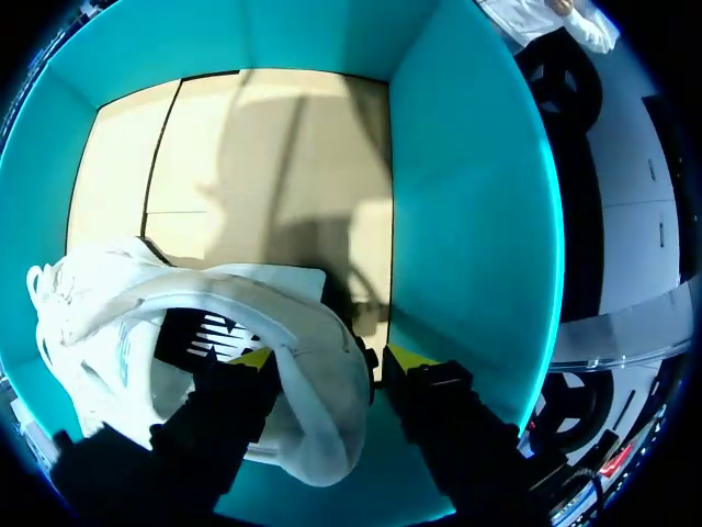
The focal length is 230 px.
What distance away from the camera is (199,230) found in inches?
5.90

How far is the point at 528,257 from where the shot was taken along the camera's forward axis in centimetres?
6.2

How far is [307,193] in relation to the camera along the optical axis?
16.6 cm

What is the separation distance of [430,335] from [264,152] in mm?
173

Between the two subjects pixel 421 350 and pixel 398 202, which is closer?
pixel 421 350

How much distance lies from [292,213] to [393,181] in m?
0.09

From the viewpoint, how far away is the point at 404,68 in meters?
0.14

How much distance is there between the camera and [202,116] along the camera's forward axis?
146 mm

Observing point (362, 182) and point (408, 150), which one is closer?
point (408, 150)

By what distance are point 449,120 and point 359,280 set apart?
5.00 inches

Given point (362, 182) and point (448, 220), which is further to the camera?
point (362, 182)

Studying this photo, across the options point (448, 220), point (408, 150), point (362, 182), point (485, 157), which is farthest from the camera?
point (362, 182)

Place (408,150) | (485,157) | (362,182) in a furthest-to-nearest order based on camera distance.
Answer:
1. (362,182)
2. (408,150)
3. (485,157)

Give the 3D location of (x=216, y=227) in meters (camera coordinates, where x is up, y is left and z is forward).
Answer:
(0.026, 0.094, 0.153)

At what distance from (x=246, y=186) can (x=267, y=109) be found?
2.89 inches

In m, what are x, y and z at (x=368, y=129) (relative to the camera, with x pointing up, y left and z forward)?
(0.115, -0.021, 0.176)

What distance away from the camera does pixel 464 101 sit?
0.09 metres

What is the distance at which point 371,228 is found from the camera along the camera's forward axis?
0.579ft

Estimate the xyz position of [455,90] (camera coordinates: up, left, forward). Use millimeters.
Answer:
(94, -61, 90)

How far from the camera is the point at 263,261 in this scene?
161 millimetres

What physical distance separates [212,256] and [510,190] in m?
0.18

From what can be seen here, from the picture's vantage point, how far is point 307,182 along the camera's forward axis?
16.6cm

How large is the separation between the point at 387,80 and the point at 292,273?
201 mm
